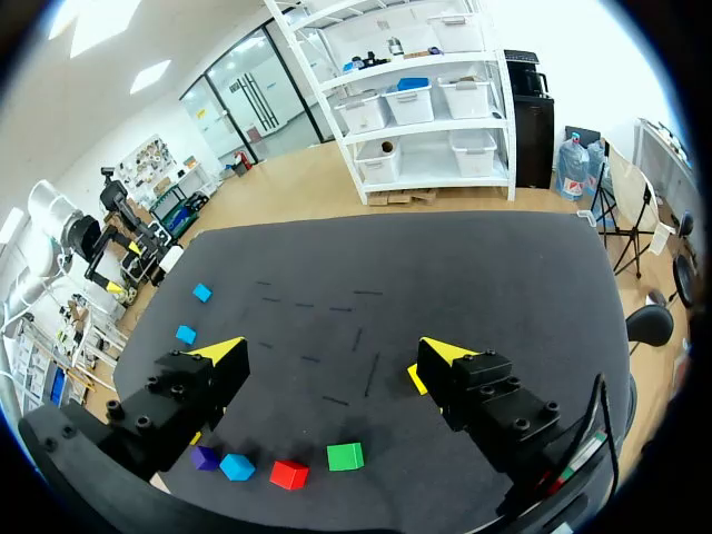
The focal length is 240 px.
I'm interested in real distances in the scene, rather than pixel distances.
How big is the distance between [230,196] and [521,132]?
3.899m

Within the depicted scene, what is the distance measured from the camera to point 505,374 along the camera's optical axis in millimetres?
61

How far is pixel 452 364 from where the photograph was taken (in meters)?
0.074

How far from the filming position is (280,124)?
340.5 centimetres

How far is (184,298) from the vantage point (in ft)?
1.792

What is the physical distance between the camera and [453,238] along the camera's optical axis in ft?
1.135

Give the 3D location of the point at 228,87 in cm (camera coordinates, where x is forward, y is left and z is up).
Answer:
(299.8, 199.7, 307.0)

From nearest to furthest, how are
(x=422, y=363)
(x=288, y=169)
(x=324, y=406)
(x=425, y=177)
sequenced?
(x=422, y=363) < (x=324, y=406) < (x=425, y=177) < (x=288, y=169)

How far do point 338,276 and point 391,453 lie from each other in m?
0.277

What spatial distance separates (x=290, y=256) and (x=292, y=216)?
179.3cm

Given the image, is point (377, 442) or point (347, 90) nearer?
point (377, 442)

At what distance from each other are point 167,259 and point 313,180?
190.3 centimetres

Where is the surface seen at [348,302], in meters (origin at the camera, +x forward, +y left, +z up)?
(0.345, -0.012, -0.063)

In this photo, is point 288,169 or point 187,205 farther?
point 187,205

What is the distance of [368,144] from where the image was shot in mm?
1634

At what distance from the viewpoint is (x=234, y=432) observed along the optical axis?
0.250 m

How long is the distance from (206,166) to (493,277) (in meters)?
5.291

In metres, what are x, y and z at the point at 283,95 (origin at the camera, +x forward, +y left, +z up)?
(2.965, 0.905, 2.588)

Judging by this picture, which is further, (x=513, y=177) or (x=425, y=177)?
(x=425, y=177)

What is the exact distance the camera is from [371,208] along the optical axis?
178.4cm

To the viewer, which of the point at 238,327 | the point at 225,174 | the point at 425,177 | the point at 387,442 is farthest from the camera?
the point at 225,174

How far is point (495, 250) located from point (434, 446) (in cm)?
27.8

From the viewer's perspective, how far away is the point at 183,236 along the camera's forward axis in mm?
3390
